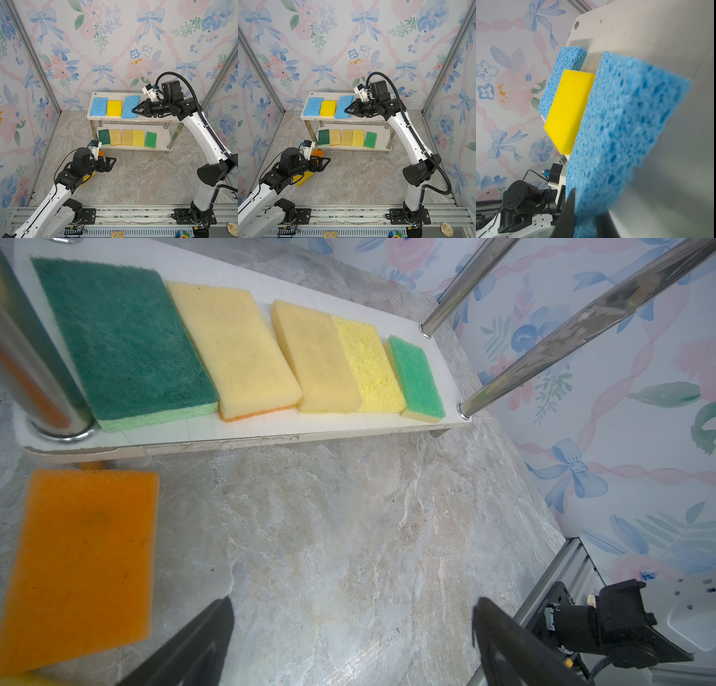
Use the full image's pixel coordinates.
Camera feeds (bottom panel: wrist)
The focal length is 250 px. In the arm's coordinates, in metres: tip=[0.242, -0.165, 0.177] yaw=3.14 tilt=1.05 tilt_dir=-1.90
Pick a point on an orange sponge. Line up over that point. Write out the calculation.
Orange sponge: at (81, 560)
Spot straight below the gripper: (256, 614)
Offset right in the image ≈ -0.124 m
Offset up in the image ≈ 0.032 m
Image right, in the arm's axes = (cos(yaw), sin(yaw)) = (cos(3.14), sin(3.14)) = (-1.000, 0.002)
Image up, in the arm's axes = (-sin(yaw), cos(yaw)) = (-0.002, -1.000)
Move = offset right × image right + offset up × image up = -0.124 × (-1.000, 0.002) + 0.032 × (-0.002, -1.000) = (0.124, -0.032) m
Goal = tip + move = (0.242, -0.165) + (0.124, -0.032) = (0.366, -0.197) m
Distance to move = √(0.124² + (-0.032)²) = 0.128 m
Lined up before moving (within 0.02 m)? 0.128 ≥ 0.02, so no
